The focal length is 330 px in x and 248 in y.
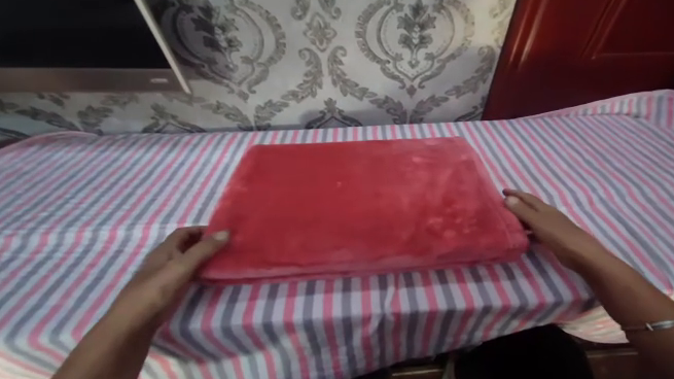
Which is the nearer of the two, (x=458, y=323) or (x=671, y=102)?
(x=458, y=323)

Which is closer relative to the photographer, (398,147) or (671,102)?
(398,147)

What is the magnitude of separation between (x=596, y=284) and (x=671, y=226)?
10.99 inches

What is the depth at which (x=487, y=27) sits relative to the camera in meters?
0.597

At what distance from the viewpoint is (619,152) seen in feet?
1.881

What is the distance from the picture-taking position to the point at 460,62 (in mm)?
658

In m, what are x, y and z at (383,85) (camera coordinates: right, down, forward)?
(0.103, -0.286, 0.704)

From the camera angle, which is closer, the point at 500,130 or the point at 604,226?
the point at 604,226

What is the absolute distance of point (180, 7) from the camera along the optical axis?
59.8 centimetres

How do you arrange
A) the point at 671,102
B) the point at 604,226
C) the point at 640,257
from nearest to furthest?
the point at 640,257
the point at 604,226
the point at 671,102

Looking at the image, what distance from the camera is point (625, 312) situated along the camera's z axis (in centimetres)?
26.0

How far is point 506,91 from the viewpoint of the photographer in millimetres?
668

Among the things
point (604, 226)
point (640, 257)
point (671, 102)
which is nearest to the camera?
point (640, 257)

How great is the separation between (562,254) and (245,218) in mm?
353

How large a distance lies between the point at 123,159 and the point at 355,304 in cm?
57.6

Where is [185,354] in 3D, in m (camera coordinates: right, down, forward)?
(-0.176, 0.258, 0.419)

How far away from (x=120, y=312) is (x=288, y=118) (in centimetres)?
58.9

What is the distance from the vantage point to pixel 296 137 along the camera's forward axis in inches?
86.53

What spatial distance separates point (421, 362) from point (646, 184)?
32.77 inches

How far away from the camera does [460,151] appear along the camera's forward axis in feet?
1.583

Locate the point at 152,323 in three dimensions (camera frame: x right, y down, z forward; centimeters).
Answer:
(-15.6, 15.3, 31.0)

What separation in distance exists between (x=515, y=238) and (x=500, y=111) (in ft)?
1.677

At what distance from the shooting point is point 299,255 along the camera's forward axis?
0.354 m
